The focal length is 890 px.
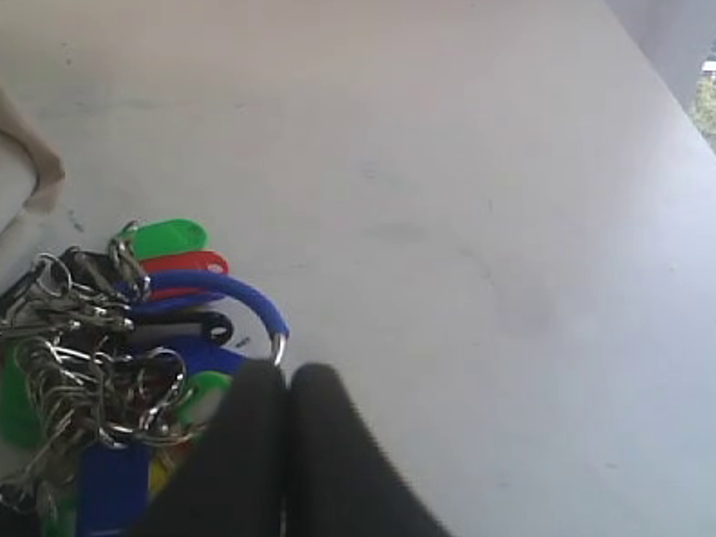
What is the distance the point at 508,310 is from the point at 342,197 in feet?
0.329

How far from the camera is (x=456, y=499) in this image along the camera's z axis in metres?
0.313

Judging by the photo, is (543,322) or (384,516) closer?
(384,516)

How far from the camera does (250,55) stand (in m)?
0.543

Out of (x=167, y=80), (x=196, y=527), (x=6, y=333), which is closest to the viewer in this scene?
(x=196, y=527)

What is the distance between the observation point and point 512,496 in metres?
0.319

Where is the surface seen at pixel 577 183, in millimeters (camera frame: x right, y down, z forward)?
(115, -45, 478)

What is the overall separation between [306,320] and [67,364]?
0.330 feet

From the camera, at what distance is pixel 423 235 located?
1.390ft

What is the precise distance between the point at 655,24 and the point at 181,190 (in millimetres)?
557

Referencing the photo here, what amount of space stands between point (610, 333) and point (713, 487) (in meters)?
0.076

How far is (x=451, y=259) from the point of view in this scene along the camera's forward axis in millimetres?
414

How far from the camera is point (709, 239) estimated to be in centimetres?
45.5

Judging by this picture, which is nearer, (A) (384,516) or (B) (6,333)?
(A) (384,516)

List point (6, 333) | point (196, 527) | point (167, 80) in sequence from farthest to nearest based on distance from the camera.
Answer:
point (167, 80) > point (6, 333) > point (196, 527)

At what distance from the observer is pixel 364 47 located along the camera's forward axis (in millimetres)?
569

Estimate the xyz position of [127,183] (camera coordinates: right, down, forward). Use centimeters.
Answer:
(-11.2, -4.1, 42.3)

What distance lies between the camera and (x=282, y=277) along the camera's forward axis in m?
0.387

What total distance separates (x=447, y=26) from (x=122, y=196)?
29.4cm

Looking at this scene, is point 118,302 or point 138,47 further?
point 138,47

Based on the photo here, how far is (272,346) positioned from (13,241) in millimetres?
117

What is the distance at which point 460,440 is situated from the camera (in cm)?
33.4

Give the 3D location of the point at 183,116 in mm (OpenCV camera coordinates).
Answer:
(-95, -83, 477)
